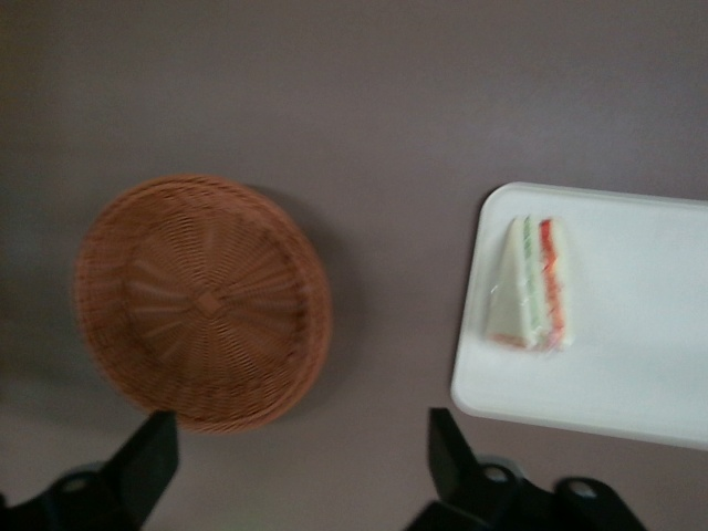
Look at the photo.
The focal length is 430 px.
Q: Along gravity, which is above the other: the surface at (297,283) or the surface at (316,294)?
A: The surface at (316,294).
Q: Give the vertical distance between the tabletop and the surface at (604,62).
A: 0.0 inches.
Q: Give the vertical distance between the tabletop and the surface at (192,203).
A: 0.9 inches.
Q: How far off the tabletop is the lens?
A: 18.6 inches.
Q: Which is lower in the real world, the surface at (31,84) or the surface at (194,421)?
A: The surface at (31,84).
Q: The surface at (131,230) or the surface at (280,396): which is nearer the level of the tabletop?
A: The surface at (131,230).
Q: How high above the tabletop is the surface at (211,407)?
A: 1.3 inches.
